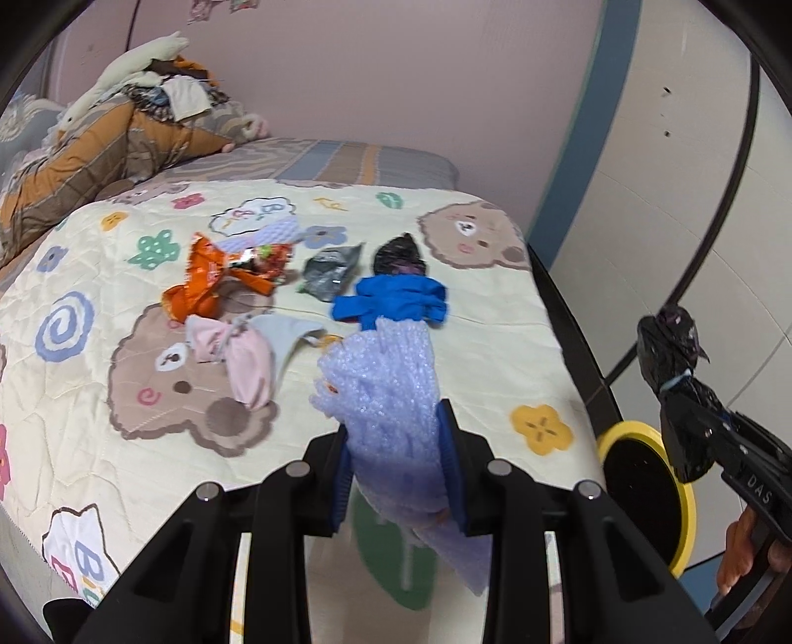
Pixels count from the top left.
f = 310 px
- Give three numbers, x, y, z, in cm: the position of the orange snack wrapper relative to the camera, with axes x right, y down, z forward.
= (-20.0, -6.4, 27.4)
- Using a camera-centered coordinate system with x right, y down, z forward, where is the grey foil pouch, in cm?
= (-7.4, -7.3, 32.2)
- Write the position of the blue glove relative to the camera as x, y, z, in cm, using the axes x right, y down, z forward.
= (-0.1, -3.6, 29.5)
